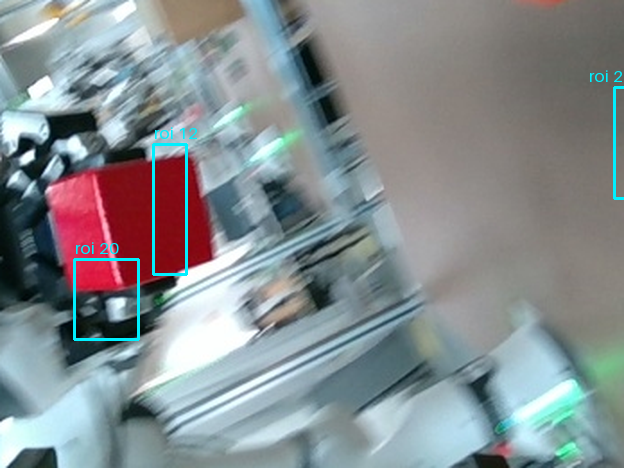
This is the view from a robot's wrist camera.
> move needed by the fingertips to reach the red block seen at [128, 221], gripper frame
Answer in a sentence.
The end effector reaches the red block seen at [128, 221] with its fingertips after moving 6.3 centimeters left, 4.3 centimeters up and 12.2 centimeters forward.
